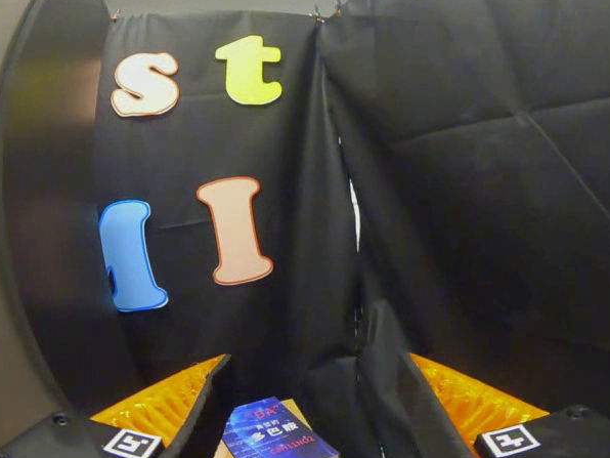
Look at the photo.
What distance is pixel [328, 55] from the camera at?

The depth is 88.2 cm.

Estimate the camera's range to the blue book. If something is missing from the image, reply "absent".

It's 50.8 cm away.

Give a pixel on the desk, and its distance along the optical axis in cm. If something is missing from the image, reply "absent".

absent

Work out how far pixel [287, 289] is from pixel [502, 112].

76.7 cm

